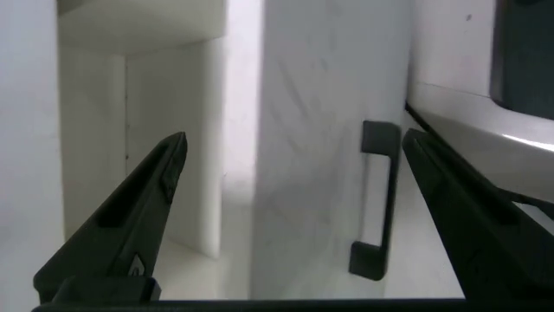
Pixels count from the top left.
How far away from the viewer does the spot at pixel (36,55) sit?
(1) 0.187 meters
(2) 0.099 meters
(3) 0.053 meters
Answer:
(1) 0.187 meters
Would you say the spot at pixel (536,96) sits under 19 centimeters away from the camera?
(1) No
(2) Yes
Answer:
(1) No
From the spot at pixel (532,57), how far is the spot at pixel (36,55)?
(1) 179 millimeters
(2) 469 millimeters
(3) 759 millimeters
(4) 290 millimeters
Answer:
(2) 469 millimeters
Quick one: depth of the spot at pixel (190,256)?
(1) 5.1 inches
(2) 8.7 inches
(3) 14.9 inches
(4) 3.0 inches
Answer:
(3) 14.9 inches
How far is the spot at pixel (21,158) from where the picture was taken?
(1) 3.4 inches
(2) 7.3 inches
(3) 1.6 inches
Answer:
(2) 7.3 inches
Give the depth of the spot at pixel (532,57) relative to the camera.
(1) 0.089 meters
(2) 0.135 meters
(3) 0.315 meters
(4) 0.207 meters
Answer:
(3) 0.315 meters
